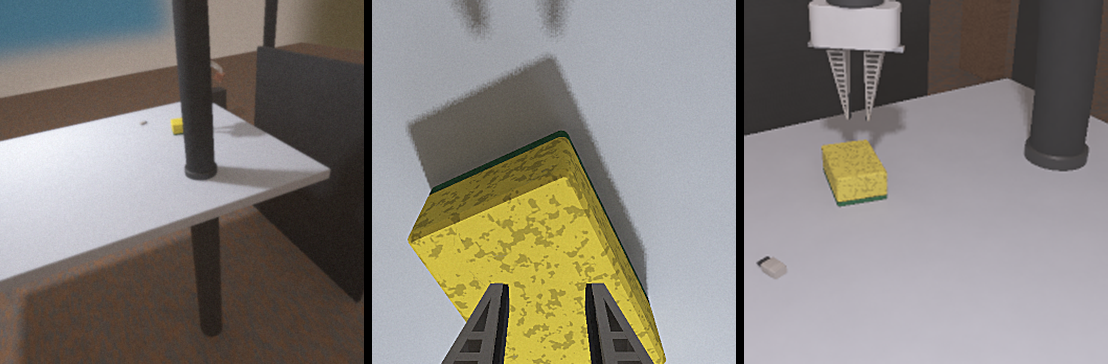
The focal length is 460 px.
**is the sponge at (535,250) closer than 20 cm to the camera
Answer yes or no.**
Yes.

**Which has the larger depth value, the point at (707,304) or the point at (732,157)? Reply in plain English.**
The point at (707,304), by depth.

**What's the difference between how far the point at (436,347) is and how far the point at (436,160) is from the camera? (Unit: cm) No need to be exact. Reply in plain English.**
Close to 5 cm.

